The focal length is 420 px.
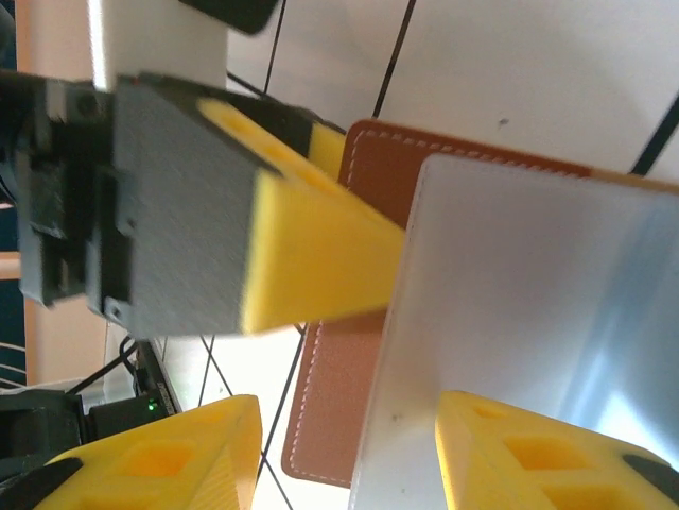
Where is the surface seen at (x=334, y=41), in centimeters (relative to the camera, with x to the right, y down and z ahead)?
(-0.2, -10.1, 19.3)

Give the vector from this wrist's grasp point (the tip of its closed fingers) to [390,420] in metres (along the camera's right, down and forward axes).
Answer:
(0.010, 0.002, 0.003)

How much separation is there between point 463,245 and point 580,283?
2.7cm

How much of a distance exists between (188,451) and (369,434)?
0.044m

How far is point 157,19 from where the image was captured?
0.108 m

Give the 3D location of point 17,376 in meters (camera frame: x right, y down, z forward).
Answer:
(-0.505, 0.183, 0.651)

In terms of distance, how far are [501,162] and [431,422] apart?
0.063m

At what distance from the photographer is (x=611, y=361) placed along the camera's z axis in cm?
9.3

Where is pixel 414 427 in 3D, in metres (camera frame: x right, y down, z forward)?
(0.017, 0.038, 0.096)

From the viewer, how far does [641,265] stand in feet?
0.287

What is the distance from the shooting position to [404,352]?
92 mm

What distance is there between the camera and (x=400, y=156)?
10.0cm

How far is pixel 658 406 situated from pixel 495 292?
4.4cm

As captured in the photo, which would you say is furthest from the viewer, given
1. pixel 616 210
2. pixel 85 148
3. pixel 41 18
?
pixel 41 18

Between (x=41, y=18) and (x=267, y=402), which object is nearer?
(x=267, y=402)

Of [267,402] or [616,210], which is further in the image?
[267,402]

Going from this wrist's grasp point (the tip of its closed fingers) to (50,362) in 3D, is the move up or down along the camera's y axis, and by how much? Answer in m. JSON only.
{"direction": "down", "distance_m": 0.133}

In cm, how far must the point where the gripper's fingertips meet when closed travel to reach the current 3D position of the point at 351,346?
2.2

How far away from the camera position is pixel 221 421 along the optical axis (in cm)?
7.6

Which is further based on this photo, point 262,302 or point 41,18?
point 41,18

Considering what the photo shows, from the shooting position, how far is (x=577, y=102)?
11.3 centimetres

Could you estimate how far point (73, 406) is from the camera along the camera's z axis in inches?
15.10

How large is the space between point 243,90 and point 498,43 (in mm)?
183

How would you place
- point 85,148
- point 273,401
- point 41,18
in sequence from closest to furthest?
point 85,148
point 273,401
point 41,18

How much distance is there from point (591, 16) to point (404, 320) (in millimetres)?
95

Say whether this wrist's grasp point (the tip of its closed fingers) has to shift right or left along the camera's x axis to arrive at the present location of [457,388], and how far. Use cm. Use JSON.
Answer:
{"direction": "right", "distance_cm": 2.4}

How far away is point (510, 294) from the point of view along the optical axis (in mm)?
88
